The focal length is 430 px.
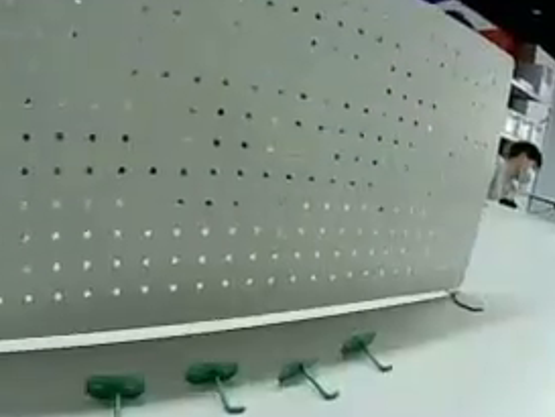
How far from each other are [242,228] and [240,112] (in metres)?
0.105

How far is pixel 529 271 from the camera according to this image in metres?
0.834

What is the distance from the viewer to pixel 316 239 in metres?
0.440

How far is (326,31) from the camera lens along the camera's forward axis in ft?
1.239

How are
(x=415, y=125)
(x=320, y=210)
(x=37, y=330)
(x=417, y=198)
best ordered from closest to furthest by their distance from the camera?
(x=37, y=330)
(x=320, y=210)
(x=415, y=125)
(x=417, y=198)

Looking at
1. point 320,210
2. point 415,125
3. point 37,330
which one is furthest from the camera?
point 415,125

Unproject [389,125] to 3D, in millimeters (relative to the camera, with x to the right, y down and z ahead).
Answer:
(118, -92, 446)

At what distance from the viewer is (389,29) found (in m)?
0.412

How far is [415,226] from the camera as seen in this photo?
0.517m

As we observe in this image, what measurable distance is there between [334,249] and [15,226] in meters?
0.314

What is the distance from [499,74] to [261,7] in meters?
0.369

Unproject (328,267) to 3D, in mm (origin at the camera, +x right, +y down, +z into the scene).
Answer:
(55, 63, 459)

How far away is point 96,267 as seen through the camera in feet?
1.084

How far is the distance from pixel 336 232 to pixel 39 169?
29.6cm

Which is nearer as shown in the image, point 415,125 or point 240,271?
point 240,271

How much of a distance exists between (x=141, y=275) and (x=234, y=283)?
0.093m

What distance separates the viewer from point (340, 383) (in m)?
0.349

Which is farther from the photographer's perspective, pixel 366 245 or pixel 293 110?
pixel 366 245

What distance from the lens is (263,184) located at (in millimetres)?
391

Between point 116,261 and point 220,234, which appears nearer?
point 116,261

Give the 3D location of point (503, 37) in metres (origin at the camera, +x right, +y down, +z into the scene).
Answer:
(2.396, -1.946, 3.962)

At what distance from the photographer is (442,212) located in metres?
0.537

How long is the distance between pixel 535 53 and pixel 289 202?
4.824 metres
